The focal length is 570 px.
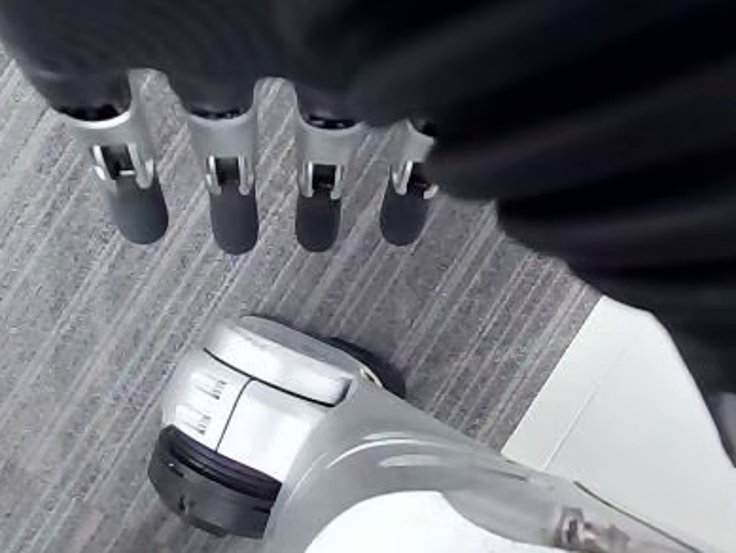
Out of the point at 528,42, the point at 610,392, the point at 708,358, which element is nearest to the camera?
the point at 528,42

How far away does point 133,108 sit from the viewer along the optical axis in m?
0.134

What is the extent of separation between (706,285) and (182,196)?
0.562 m

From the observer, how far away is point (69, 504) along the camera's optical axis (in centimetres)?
57.0

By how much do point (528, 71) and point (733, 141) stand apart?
0.073 ft

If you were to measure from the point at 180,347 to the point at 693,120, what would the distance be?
574mm

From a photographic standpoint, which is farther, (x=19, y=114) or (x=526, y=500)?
(x=19, y=114)

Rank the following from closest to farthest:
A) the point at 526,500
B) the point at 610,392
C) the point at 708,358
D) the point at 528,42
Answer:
the point at 528,42
the point at 708,358
the point at 526,500
the point at 610,392

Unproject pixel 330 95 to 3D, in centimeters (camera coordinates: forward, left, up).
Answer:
(9.0, 0.6, 2.8)

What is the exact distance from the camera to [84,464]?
1.871ft

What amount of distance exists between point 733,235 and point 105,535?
0.654 meters

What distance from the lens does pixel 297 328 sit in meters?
0.598

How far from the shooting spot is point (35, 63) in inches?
3.67

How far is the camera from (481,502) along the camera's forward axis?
0.340ft

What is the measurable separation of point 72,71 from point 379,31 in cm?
5.6

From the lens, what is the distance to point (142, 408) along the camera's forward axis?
1.893ft

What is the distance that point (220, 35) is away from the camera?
8.0 centimetres

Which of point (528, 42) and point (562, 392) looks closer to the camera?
point (528, 42)

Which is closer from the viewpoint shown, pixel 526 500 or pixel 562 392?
pixel 526 500

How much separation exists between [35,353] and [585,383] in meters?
0.551

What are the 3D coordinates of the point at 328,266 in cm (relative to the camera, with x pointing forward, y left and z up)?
(60.2, 4.1, 1.1)

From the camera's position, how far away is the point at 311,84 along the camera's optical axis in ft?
0.280

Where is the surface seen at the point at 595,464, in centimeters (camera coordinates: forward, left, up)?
(49.8, -20.2, -16.7)
